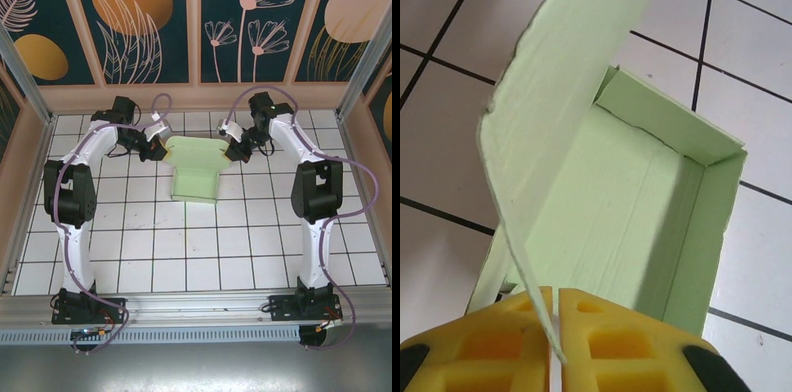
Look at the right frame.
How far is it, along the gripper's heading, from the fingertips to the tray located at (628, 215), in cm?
14.2cm forward.

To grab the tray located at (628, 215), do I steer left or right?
The answer is right.

